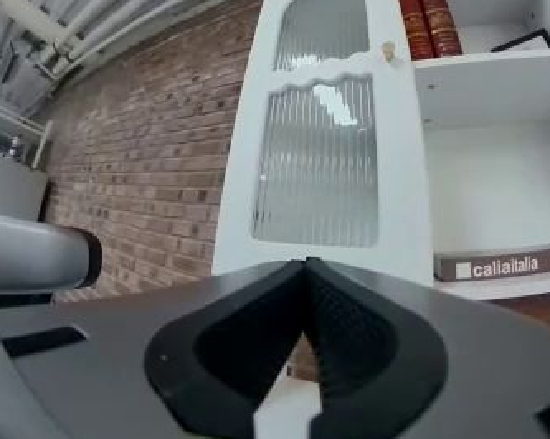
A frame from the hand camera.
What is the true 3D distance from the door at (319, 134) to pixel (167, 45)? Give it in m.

1.458 m

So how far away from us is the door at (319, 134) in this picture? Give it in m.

0.337 m

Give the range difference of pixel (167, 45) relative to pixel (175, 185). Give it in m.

0.280 m

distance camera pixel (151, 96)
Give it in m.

1.167 m

